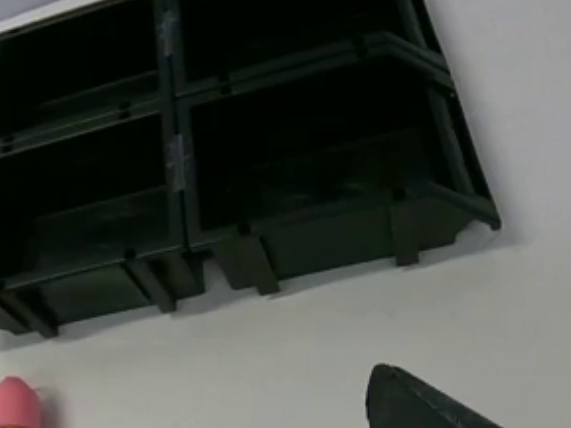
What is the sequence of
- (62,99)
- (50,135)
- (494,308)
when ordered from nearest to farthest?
(494,308), (50,135), (62,99)

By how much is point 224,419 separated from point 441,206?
0.599ft

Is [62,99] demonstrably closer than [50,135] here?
No

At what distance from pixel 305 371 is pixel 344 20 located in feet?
0.916

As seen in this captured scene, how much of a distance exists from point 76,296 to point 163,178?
0.116m

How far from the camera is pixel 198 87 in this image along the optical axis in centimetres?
51.8

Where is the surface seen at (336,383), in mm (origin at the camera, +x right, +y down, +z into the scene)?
(31, 104, 476)

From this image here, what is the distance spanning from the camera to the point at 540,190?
0.522 meters

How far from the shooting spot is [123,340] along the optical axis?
1.705ft

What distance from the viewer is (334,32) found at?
2.035 ft

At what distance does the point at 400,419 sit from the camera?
130mm

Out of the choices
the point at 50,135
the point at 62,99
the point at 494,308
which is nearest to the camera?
the point at 494,308

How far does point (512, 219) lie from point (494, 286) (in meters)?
0.049

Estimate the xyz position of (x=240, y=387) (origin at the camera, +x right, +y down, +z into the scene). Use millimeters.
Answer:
(-29, 110, 486)

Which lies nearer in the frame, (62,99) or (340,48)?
(340,48)

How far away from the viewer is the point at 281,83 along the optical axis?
20.03 inches

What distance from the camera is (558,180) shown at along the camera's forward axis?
524mm

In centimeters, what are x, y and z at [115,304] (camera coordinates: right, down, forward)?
(-11.6, 6.2, 51.6)

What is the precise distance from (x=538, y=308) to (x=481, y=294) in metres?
0.033

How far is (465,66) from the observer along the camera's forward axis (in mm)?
589

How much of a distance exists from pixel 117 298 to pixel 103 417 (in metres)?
0.079

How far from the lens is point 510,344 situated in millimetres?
470
